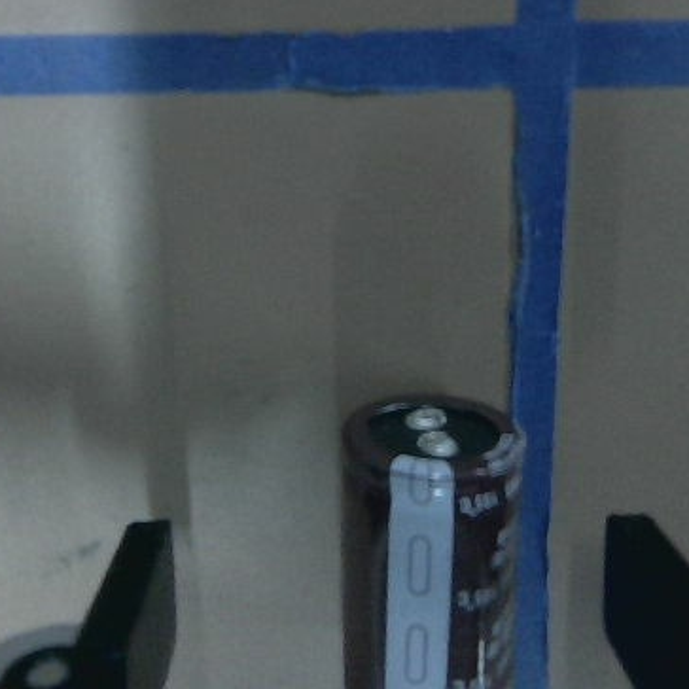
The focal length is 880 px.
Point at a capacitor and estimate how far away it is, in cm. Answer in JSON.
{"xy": [434, 540], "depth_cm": 14.2}
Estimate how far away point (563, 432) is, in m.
0.166
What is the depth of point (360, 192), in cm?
15.4
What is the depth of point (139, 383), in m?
0.162
